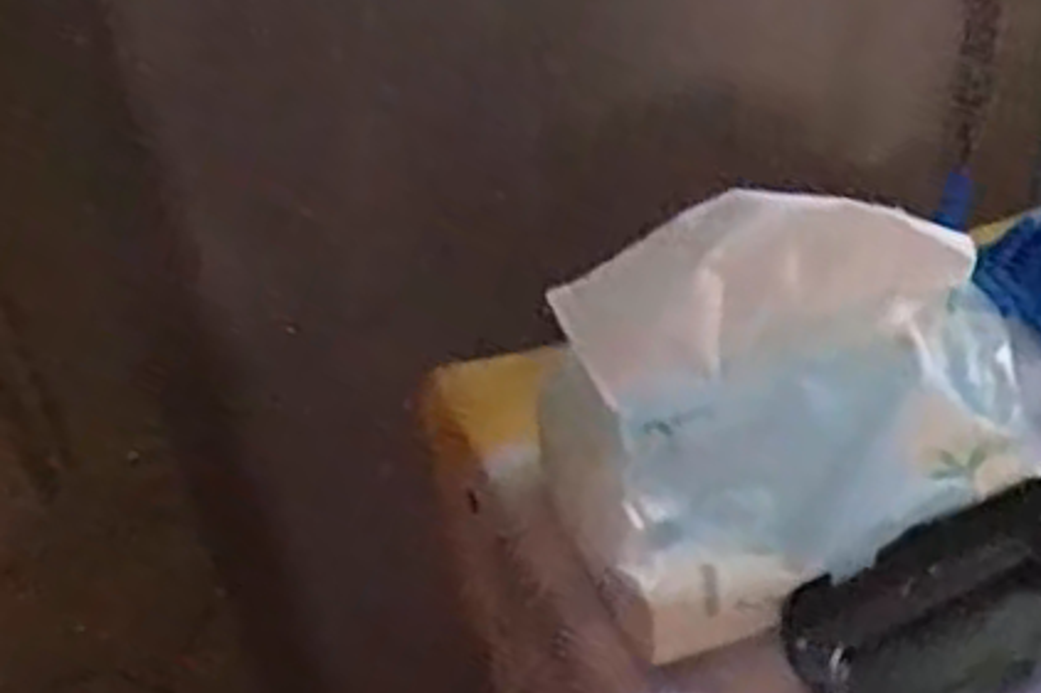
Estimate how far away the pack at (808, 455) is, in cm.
45.2
